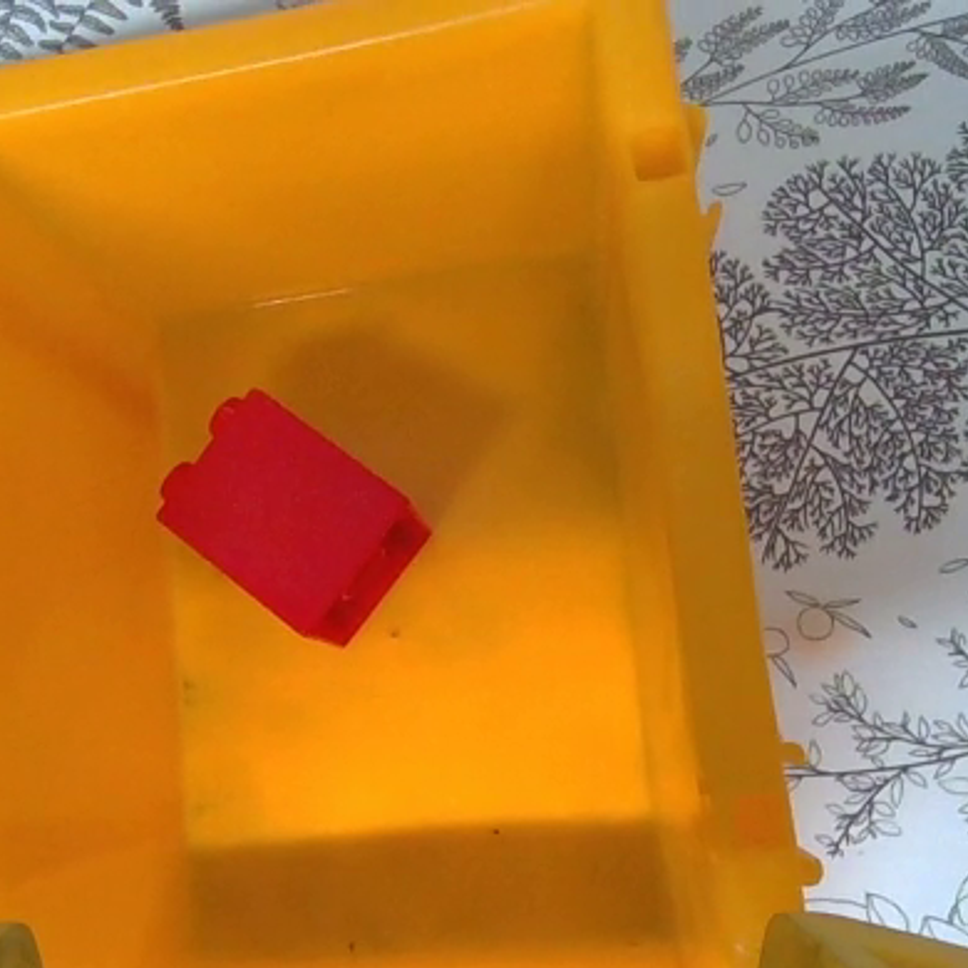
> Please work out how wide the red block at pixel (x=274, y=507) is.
1.2 inches wide.
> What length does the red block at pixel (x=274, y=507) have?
It's 1.9 inches long.
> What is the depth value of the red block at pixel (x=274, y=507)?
Approximately 7.1 inches.
